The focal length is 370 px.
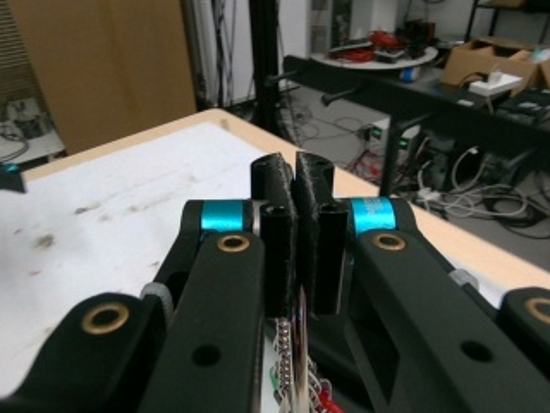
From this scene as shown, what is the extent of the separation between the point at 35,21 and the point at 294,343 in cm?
187.6

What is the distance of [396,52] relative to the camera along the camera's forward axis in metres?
2.78

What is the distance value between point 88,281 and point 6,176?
0.13 meters

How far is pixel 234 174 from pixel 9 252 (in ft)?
1.00

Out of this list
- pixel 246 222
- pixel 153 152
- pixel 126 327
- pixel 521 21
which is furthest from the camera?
pixel 521 21

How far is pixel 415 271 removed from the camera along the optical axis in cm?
6.8

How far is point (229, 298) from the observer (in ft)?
0.20

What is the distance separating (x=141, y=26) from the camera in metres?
1.71

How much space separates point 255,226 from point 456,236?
420 millimetres

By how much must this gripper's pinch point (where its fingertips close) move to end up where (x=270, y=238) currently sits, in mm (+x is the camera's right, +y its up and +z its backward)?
(-5, -1, 26)

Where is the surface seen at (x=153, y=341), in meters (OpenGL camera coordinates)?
(-0.020, -0.022, -0.061)

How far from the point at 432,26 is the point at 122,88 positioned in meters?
2.46

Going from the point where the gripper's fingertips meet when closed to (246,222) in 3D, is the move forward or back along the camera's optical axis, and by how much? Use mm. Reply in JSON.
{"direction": "back", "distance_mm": 22}

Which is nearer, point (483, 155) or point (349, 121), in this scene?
point (483, 155)

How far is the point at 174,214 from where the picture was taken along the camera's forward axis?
1.583 feet

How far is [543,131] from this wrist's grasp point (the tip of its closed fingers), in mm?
192

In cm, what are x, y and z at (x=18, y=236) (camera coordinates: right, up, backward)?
(-32.6, -3.8, -45.7)

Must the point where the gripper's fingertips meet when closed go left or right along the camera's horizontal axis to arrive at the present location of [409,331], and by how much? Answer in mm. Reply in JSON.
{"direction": "right", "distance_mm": 16}

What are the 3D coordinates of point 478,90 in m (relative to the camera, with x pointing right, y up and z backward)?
(0.813, 0.465, -1.522)

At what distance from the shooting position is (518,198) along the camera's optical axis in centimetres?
159.0

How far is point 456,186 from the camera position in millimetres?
1621

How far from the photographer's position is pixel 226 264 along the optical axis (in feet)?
0.23

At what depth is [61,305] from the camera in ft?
1.20

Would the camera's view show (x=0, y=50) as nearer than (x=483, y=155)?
No

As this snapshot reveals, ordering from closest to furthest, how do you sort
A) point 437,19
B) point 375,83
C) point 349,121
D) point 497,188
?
point 375,83
point 497,188
point 349,121
point 437,19

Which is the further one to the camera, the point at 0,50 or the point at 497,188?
the point at 0,50

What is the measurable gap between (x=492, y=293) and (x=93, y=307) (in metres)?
0.39
